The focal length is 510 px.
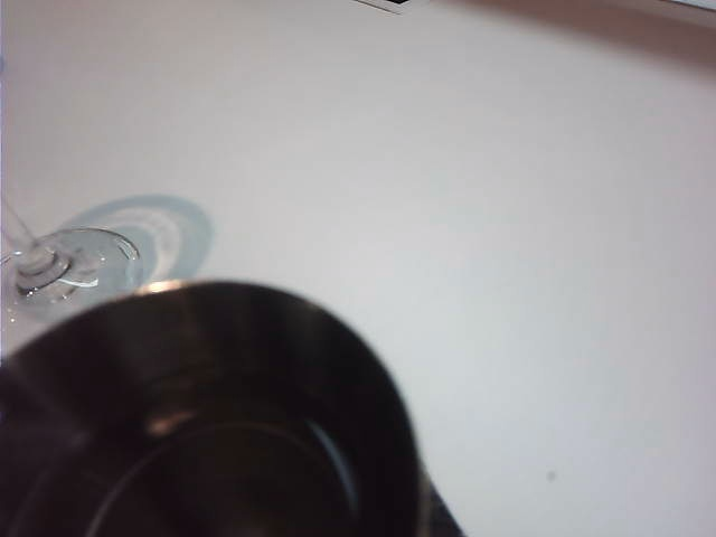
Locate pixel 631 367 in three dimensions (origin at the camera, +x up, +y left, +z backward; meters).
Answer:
(-0.037, -0.097, -0.186)

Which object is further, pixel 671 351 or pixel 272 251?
pixel 272 251

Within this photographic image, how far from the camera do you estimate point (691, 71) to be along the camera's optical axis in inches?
13.15

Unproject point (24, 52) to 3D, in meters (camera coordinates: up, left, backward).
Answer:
(0.172, 0.273, -0.407)

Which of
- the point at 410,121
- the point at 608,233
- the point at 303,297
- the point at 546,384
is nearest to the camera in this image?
the point at 546,384

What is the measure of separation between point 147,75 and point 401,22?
0.199 meters

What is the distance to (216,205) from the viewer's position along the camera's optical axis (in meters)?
0.261

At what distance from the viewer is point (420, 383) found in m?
0.186

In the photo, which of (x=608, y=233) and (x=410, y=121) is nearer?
(x=608, y=233)

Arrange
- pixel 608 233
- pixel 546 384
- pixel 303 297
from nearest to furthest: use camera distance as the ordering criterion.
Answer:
pixel 546 384
pixel 303 297
pixel 608 233

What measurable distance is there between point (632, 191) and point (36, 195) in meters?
0.310

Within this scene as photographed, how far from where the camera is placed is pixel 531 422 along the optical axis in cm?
17.3

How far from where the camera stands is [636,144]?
0.280m

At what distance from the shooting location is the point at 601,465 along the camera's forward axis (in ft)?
0.532

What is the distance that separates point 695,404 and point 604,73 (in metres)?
0.242

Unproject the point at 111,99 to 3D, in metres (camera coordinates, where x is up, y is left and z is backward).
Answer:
(0.113, 0.170, -0.344)

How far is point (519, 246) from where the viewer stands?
23.1 centimetres

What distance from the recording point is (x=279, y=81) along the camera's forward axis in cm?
35.1

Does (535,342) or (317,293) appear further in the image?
(317,293)

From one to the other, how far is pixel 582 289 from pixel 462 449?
8.9cm

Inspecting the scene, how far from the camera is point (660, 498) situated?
0.154 m

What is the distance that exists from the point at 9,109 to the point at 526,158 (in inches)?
13.21
